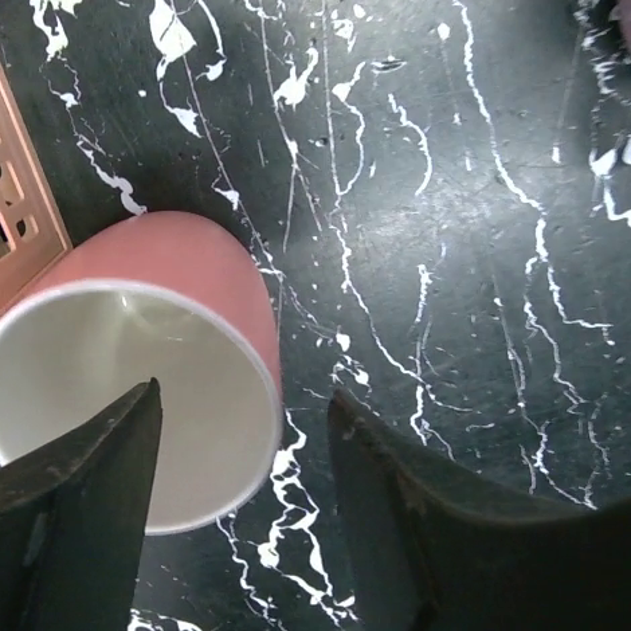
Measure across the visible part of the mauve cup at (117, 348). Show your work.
Physical span: about 7.1 cm
Opposite edges: (21, 302), (281, 426)
Span in pixels = sqrt((281 - 21)^2 + (426 - 302)^2) = 288 px
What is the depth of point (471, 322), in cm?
23.6
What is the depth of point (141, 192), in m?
0.21
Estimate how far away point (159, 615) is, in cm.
33.8
